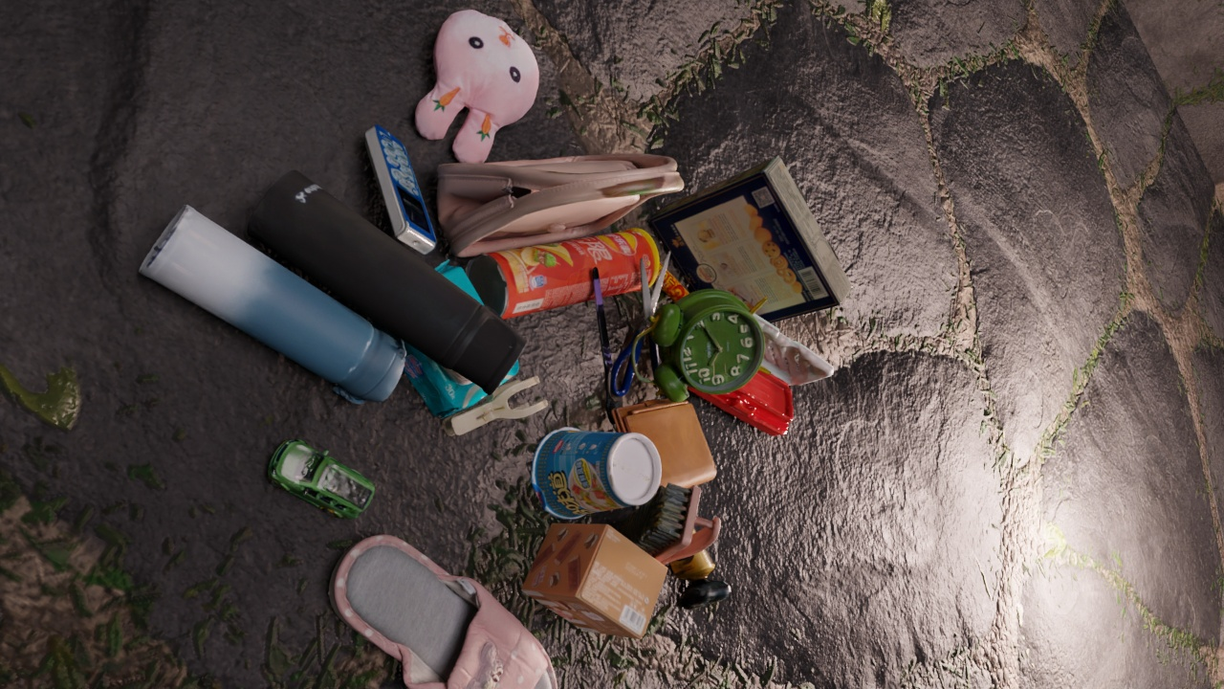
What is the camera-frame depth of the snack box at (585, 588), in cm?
87.2
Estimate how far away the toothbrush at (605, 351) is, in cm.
93.5
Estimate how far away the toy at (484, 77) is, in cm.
89.9
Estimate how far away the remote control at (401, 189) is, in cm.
80.7
